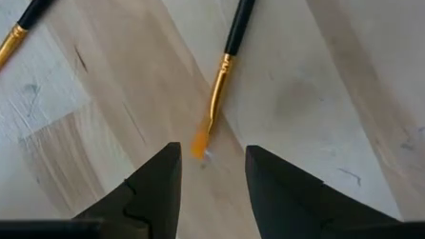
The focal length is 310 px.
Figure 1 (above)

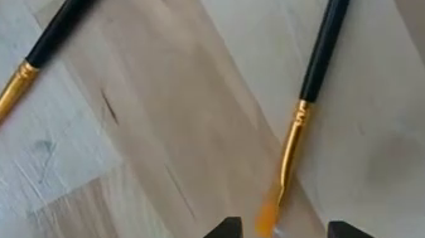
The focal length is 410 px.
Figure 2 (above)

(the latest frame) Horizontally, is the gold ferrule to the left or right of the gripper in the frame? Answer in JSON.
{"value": "left"}
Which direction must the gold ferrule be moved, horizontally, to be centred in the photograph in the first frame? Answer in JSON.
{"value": "right"}
